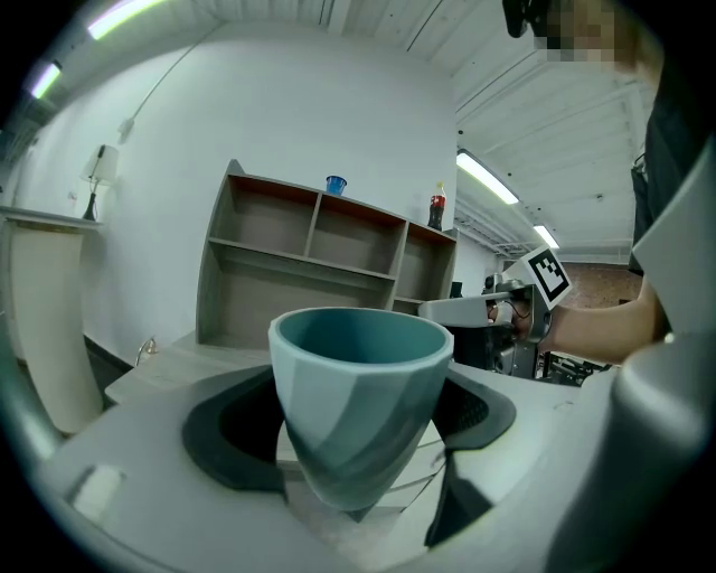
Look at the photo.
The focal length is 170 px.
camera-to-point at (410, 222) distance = 56.5 cm.
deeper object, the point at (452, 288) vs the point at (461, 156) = The point at (452, 288).
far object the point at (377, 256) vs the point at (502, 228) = The point at (502, 228).
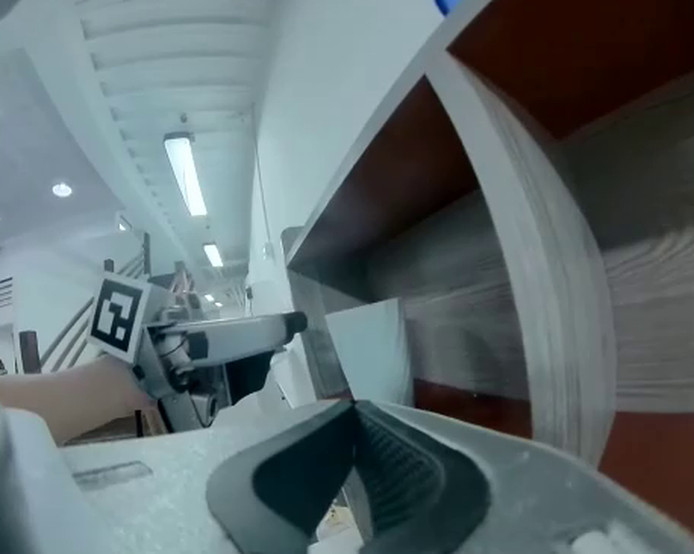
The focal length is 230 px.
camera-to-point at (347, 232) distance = 24.5 cm.
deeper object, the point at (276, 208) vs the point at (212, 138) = The point at (212, 138).
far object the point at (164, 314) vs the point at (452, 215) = The point at (452, 215).
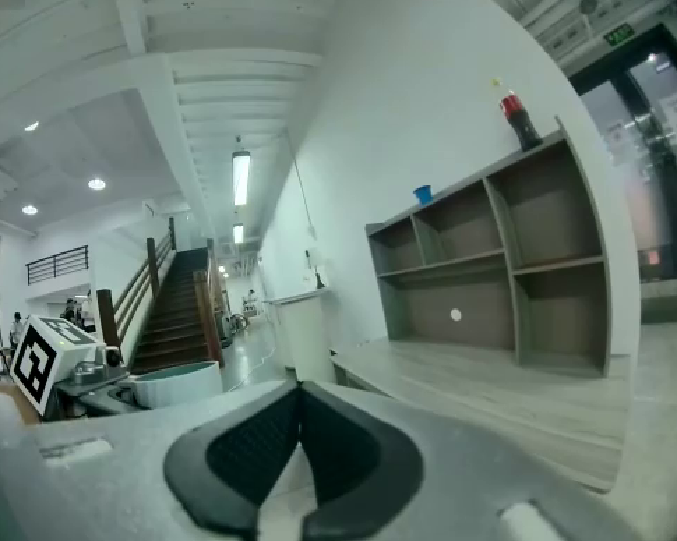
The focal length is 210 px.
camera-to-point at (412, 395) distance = 54.8 cm.
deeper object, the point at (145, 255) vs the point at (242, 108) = The point at (145, 255).
